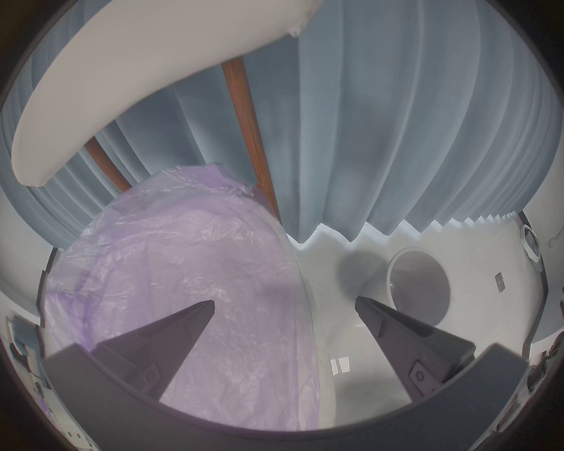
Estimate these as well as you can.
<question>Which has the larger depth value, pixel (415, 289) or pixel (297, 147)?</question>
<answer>Pixel (415, 289)</answer>
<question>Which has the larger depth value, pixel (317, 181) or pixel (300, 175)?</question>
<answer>Pixel (317, 181)</answer>
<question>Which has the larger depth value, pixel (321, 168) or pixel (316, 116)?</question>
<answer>Pixel (321, 168)</answer>
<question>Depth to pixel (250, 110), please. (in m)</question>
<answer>0.187 meters</answer>
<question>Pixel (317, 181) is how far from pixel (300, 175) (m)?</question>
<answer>0.087 meters</answer>
